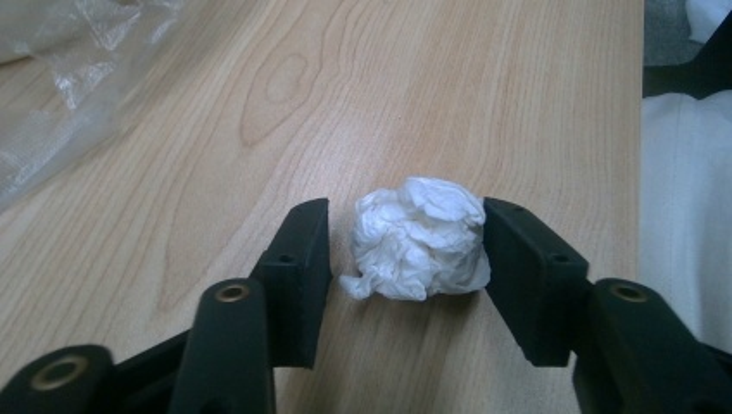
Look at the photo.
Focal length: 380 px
Q1. Can you measure the crumpled white tissue ball near 418,237 to the spot at 325,118? Report lengths in centimetres. Answer in JSON.
A1. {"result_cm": 6.8}

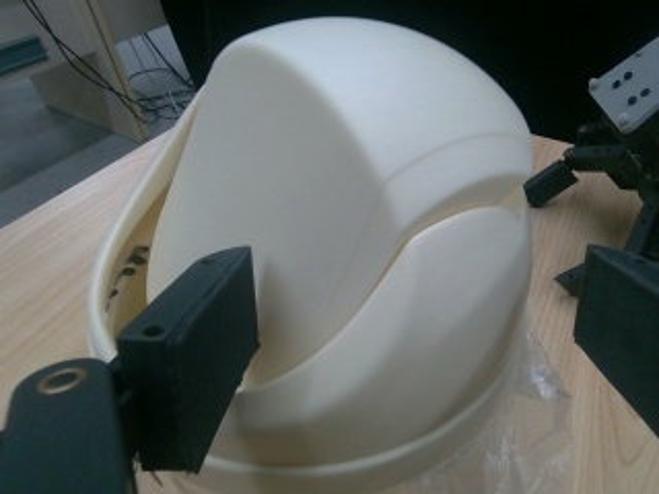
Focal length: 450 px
Q2. Can you measure the spot at 400,418 to the domed lid near 347,155? Report lengths in centimetres. Answer in JSON.
A2. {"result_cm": 5.7}

